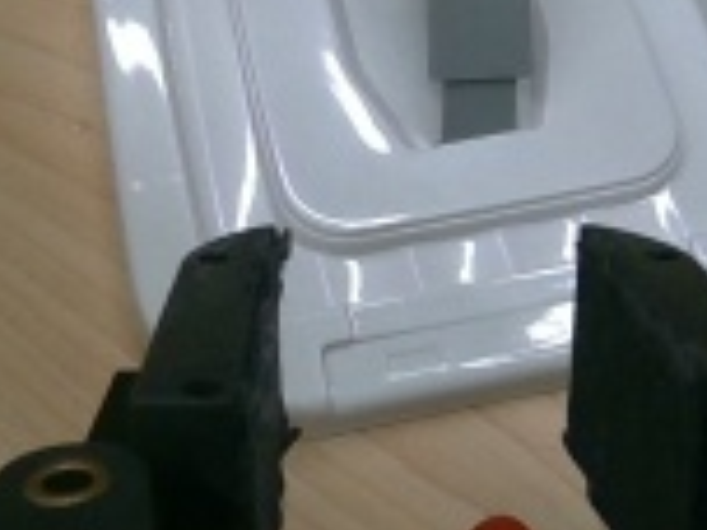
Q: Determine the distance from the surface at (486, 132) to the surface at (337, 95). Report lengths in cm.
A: 3.7
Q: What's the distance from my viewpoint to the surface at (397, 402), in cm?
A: 21.4
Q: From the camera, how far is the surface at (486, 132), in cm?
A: 23.9
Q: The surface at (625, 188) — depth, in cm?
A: 23.4
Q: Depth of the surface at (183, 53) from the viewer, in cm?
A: 25.4
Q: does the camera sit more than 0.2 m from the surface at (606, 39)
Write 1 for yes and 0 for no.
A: 1
